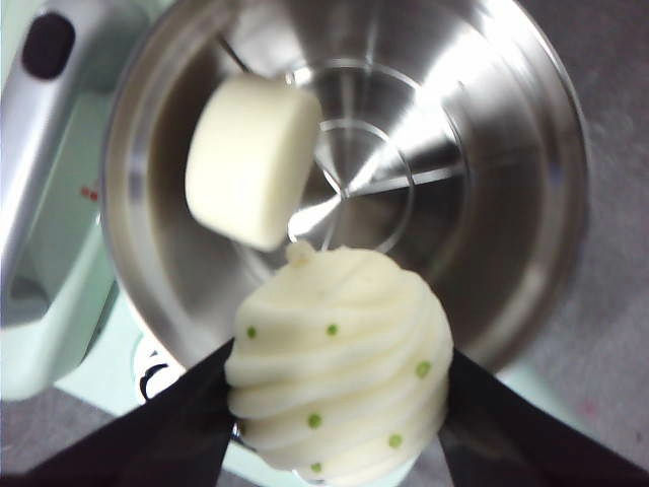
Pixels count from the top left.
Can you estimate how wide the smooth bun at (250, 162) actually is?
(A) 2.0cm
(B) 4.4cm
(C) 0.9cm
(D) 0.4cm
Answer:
(B)
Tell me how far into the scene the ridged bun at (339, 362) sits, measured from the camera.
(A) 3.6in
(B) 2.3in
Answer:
(A)
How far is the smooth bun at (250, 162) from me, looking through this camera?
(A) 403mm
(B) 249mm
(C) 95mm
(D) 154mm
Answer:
(D)
